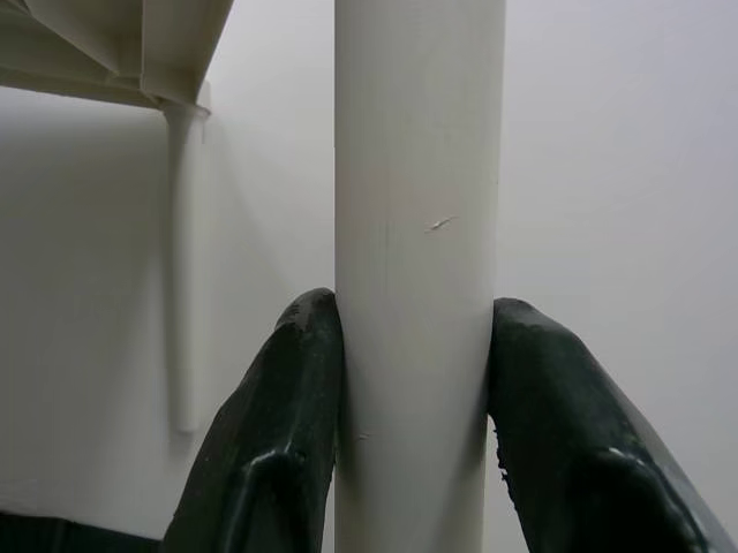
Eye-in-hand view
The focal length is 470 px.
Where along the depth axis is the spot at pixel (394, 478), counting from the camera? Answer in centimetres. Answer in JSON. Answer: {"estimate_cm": 8.3}
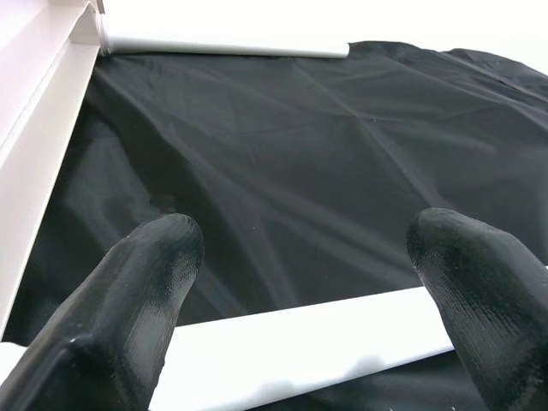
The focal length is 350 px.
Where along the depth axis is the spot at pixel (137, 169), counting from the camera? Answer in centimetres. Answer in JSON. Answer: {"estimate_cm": 31.7}
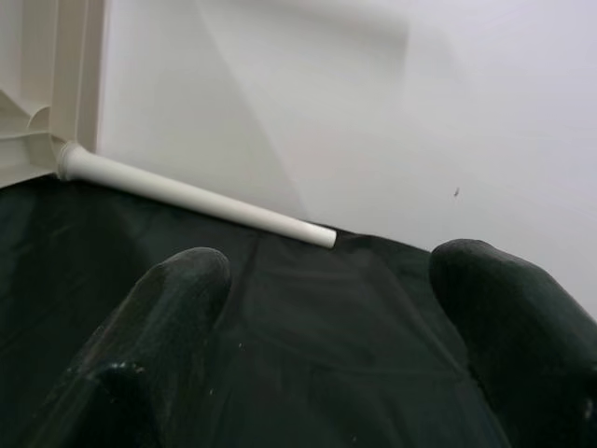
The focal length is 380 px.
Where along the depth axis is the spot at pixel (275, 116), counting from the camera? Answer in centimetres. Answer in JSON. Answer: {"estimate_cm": 52.3}
